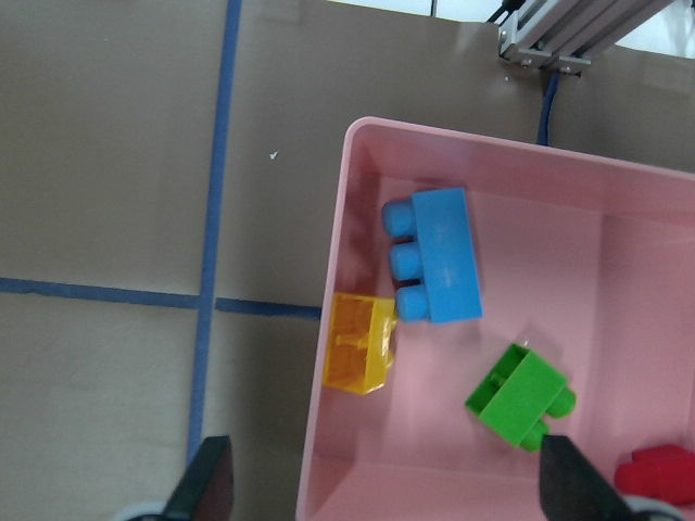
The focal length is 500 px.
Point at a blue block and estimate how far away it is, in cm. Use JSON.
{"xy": [438, 259], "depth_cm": 35.1}
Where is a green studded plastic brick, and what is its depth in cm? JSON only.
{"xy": [522, 390], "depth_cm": 35.5}
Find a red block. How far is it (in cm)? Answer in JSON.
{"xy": [659, 472], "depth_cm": 38.1}
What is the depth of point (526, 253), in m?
0.391
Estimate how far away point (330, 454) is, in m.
0.375
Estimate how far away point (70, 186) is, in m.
0.363
